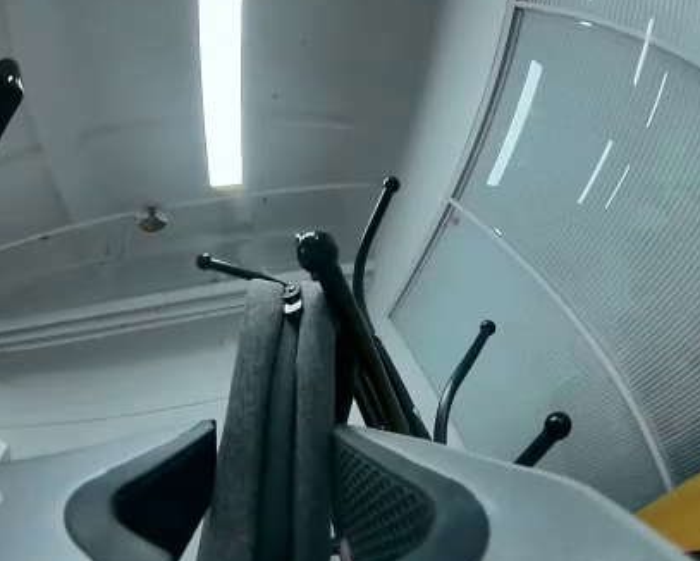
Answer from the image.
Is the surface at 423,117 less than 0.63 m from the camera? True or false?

false

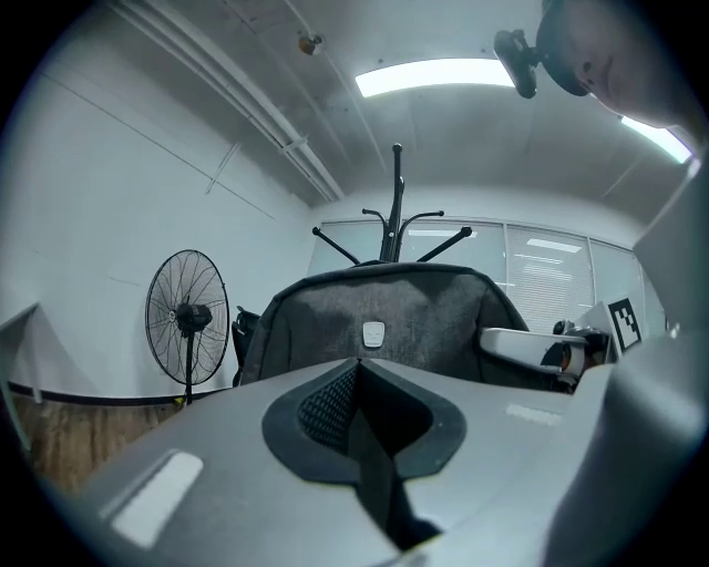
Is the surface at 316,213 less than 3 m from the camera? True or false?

true

